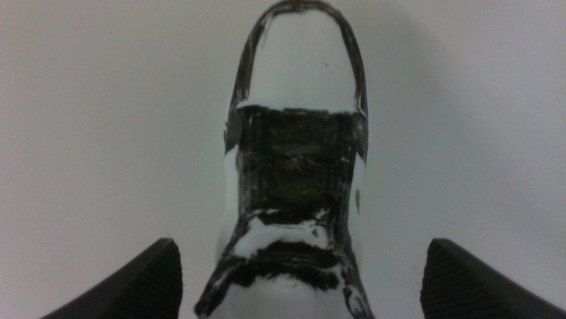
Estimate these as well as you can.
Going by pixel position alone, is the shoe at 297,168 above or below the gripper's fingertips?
above

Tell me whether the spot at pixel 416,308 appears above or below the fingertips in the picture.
below

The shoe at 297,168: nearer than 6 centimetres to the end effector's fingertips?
yep

